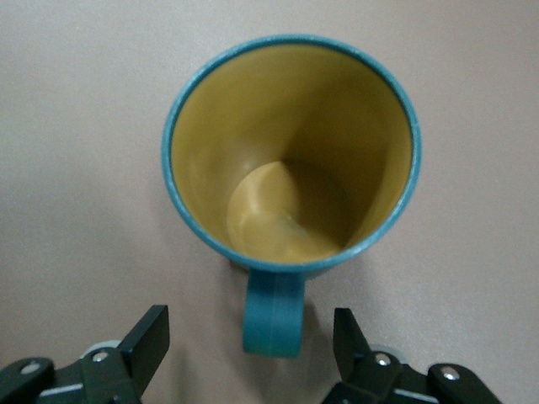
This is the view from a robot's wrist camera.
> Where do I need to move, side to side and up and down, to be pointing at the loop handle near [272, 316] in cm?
Right by 1.1 cm, then up by 3.5 cm
